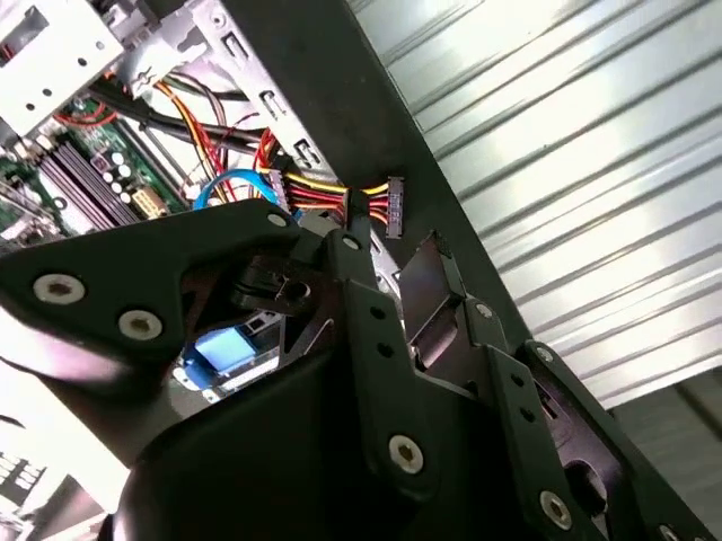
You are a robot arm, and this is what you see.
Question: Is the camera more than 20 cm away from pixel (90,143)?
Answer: yes

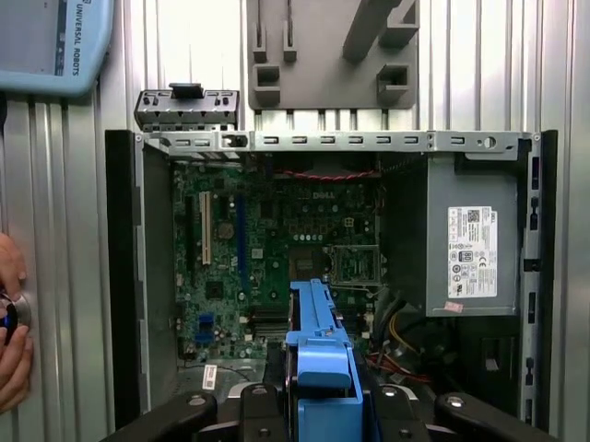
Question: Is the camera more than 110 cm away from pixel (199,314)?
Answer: no

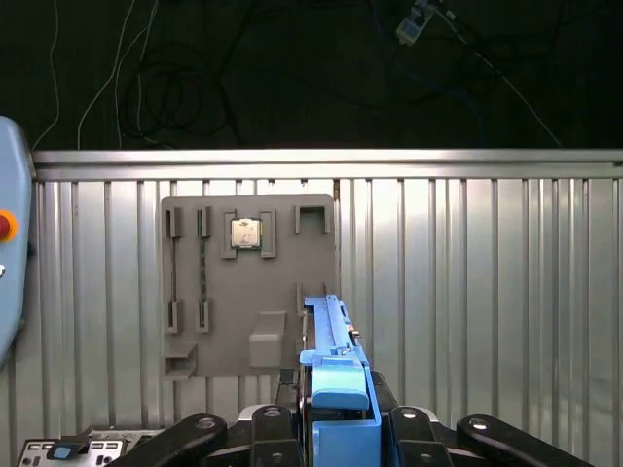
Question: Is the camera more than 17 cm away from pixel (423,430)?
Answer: no

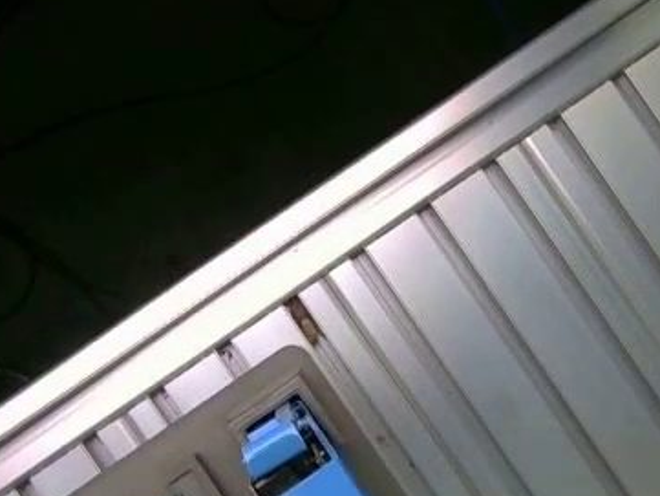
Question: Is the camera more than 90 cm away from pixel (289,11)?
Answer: yes

